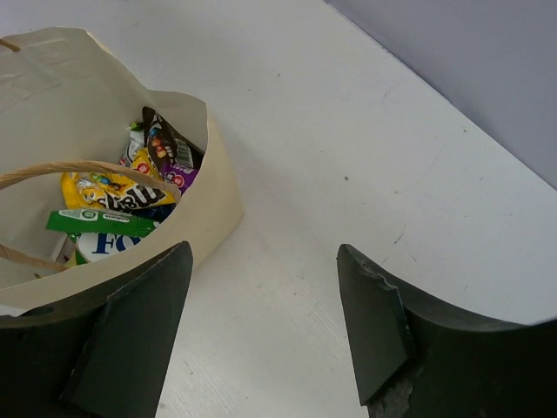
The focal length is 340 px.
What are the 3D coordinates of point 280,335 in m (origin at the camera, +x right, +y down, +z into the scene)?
(0.002, 0.153, 0.430)

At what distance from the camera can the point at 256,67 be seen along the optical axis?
56.0cm

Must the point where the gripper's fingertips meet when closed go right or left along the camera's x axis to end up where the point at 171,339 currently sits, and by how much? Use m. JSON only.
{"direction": "left", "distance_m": 0.033}

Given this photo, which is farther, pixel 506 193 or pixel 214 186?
pixel 506 193

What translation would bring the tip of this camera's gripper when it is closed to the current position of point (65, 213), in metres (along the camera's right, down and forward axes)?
(-0.168, -0.017, 0.127)

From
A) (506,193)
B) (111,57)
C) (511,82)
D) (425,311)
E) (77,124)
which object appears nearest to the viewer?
(425,311)

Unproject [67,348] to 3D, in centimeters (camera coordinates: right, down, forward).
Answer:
(-3.9, 2.5, 6.3)

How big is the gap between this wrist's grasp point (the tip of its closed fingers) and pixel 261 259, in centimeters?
31.4

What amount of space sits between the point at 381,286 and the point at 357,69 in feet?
1.78

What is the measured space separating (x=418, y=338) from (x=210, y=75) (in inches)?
22.26

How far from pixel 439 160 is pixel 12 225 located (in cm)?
54.4

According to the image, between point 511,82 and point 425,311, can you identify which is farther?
point 511,82

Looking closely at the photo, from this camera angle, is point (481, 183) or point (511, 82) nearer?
point (511, 82)

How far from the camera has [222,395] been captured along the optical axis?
40.8 cm

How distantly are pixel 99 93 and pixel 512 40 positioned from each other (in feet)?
1.58

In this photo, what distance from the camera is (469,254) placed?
465 millimetres

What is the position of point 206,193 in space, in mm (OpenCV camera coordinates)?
(-54, -15, 257)

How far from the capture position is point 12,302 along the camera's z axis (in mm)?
221

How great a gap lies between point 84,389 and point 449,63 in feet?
1.93

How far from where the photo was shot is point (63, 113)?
31.6 cm

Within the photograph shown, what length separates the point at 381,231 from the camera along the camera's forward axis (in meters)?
0.47

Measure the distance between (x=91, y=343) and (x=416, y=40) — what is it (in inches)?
23.52

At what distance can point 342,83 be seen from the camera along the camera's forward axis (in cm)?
55.1

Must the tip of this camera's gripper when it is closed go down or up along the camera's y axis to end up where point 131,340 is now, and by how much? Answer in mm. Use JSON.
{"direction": "down", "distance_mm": 17}

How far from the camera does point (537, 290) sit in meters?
0.45

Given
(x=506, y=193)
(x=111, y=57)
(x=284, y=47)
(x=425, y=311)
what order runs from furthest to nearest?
(x=284, y=47)
(x=506, y=193)
(x=111, y=57)
(x=425, y=311)

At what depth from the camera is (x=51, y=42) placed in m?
0.25
